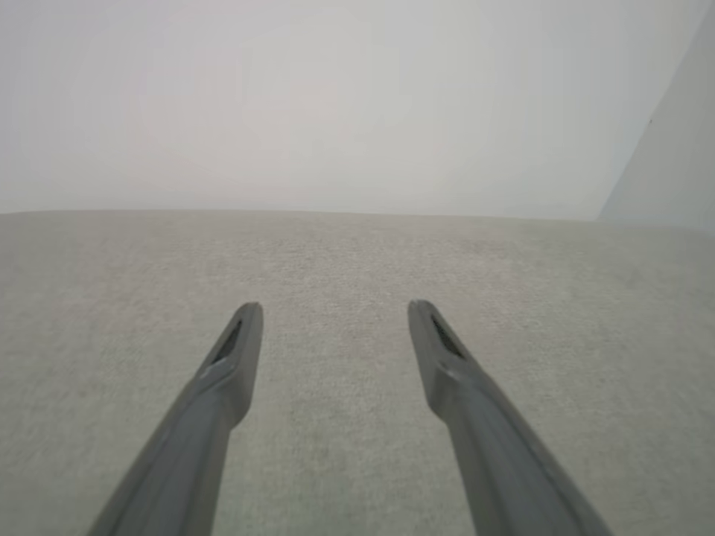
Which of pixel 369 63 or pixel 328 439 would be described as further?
pixel 369 63

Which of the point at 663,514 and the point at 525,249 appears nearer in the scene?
the point at 663,514

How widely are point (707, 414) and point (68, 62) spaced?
70.3cm

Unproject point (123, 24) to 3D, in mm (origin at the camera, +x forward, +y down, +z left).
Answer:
(409, -293, 281)

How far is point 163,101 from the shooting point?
1.546 ft

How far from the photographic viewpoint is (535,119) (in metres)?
0.62

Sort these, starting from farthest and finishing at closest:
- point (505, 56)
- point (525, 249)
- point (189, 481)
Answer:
point (505, 56)
point (525, 249)
point (189, 481)

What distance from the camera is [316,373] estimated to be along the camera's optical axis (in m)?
0.22

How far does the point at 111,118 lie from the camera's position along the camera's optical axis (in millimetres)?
468

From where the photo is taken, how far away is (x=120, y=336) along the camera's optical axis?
0.23m

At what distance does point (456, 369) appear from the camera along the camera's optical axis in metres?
0.08

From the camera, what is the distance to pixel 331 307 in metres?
0.27

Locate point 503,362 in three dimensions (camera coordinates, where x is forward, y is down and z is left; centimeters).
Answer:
(25.0, 6.2, -9.6)

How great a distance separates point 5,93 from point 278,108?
34.8 centimetres

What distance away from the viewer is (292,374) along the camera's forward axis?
0.22 metres

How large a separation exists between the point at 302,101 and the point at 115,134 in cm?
26.3

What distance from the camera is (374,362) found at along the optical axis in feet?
0.77

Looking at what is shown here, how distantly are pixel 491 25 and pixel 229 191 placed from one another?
17.62 inches

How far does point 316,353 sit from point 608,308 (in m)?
0.25

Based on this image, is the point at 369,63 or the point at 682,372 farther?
the point at 369,63

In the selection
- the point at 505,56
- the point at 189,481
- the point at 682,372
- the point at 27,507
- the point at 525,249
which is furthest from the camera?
the point at 505,56

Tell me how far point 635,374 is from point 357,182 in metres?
0.45

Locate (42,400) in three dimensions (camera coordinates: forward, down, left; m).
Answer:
(0.186, 0.071, 0.169)
